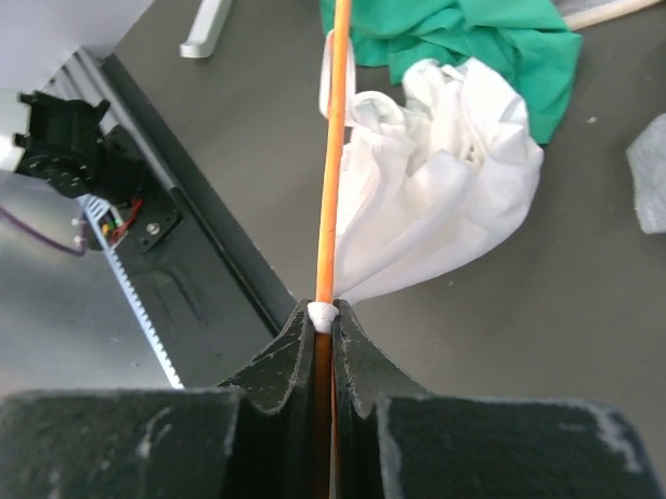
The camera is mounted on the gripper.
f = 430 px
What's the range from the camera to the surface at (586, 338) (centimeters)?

31.7 centimeters

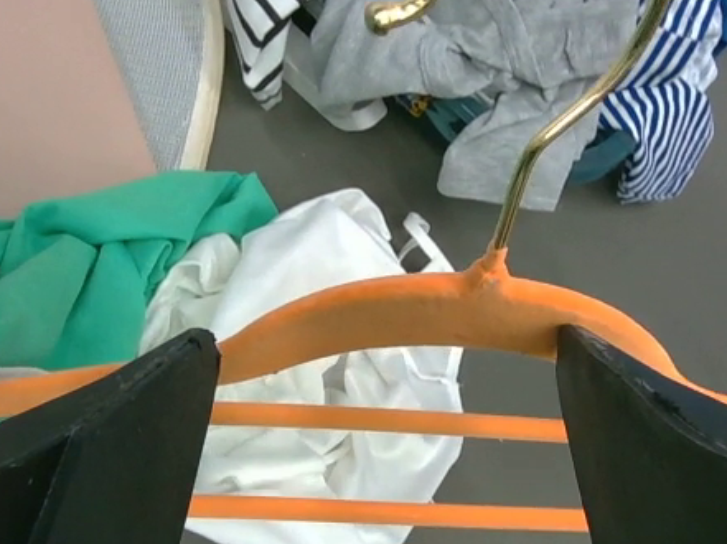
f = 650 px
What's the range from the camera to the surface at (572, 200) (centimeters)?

50.2 centimeters

